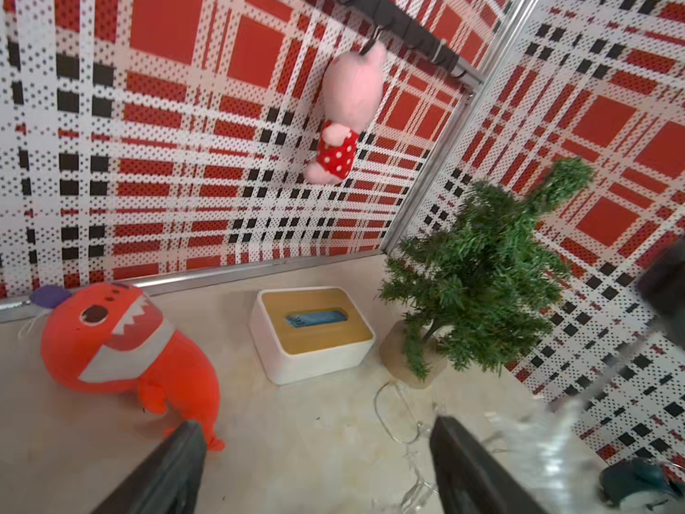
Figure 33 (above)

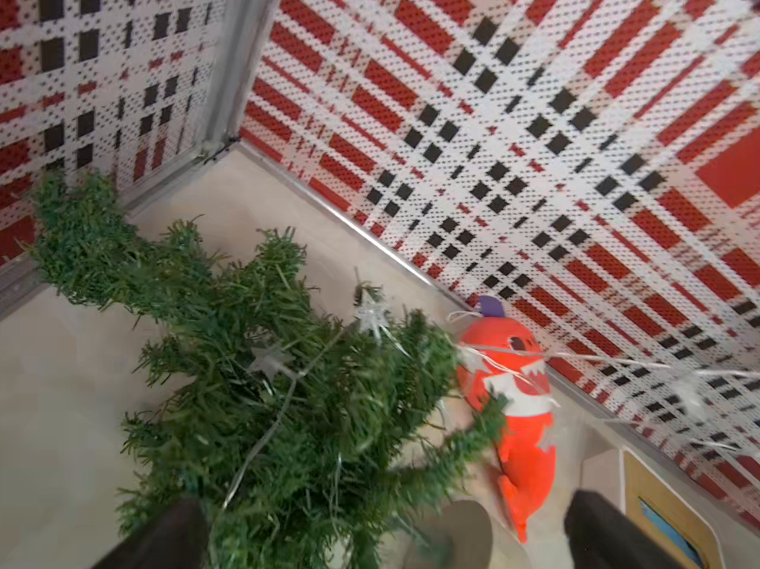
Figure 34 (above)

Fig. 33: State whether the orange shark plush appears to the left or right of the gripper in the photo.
Left
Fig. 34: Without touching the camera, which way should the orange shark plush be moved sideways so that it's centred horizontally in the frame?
Left
